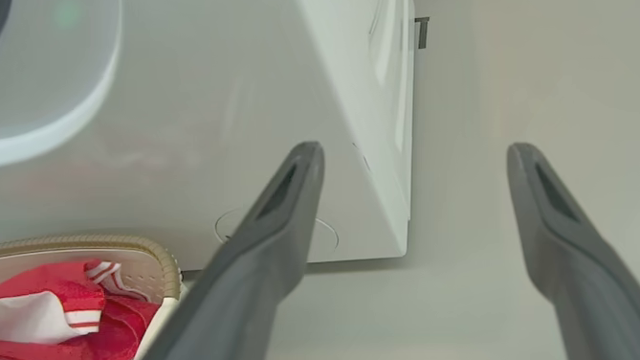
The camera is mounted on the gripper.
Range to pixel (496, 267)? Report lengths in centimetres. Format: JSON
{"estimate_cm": 42.6}
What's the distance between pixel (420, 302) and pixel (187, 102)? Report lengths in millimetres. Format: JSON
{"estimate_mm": 267}
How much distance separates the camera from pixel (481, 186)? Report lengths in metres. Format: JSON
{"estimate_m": 0.479}
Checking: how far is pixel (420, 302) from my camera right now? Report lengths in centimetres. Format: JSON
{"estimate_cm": 43.0}
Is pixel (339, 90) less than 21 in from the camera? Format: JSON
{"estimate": true}
